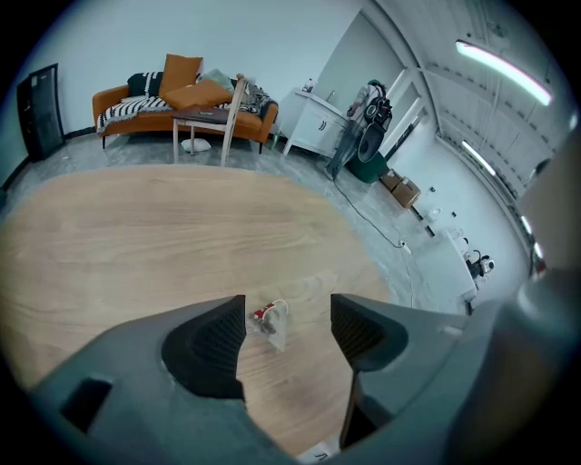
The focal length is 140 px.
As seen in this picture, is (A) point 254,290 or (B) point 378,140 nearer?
(A) point 254,290

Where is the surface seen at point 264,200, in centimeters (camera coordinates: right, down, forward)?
(-5.1, -5.4, 27.3)

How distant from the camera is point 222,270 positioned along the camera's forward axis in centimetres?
16.0

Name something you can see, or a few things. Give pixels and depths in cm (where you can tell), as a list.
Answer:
- trash (270, 321): 14.2 cm
- table (136, 227)
- orange sofa (152, 122)

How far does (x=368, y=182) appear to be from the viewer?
2.602 metres

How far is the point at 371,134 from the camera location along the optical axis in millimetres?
1365

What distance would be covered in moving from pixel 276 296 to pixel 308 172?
165.2 cm

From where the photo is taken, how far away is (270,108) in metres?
1.005

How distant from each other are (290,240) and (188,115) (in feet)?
2.837

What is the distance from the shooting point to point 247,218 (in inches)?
8.92

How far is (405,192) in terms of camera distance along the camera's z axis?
3122 millimetres

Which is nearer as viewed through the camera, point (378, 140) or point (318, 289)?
point (318, 289)

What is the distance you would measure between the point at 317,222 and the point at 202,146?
1304 mm

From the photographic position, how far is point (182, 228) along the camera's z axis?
0.166 meters

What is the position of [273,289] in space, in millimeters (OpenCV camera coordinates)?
(-21, 83, 172)

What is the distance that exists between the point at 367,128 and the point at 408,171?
12.995ft

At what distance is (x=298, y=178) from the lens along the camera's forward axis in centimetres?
138.7

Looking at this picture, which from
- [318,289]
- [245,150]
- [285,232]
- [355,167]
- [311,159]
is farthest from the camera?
[355,167]
